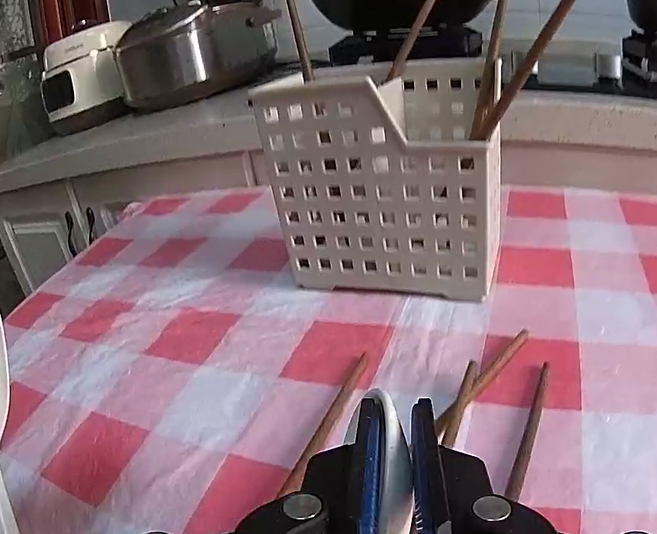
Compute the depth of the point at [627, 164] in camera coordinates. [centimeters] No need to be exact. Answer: roughly 40cm
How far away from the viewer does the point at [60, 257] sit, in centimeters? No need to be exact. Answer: roughly 84cm
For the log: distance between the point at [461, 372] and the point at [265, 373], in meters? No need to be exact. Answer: roughly 0.11m
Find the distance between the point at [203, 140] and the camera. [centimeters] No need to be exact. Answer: roughly 56cm
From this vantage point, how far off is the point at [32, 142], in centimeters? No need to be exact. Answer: roughly 129cm
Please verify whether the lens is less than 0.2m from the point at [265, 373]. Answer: no
